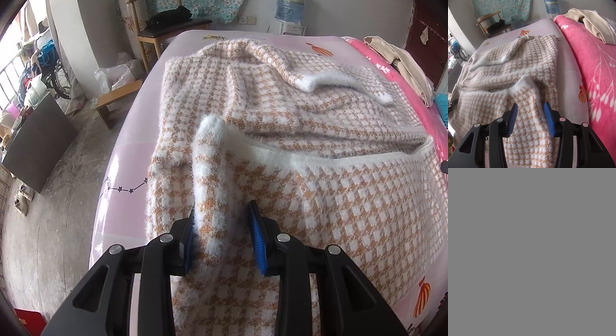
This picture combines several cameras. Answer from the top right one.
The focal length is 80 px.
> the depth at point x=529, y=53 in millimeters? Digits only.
213
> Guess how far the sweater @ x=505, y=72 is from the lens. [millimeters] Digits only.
200
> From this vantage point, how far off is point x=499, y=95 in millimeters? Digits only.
167
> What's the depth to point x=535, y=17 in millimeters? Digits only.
1190
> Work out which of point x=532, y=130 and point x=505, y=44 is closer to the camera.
point x=532, y=130
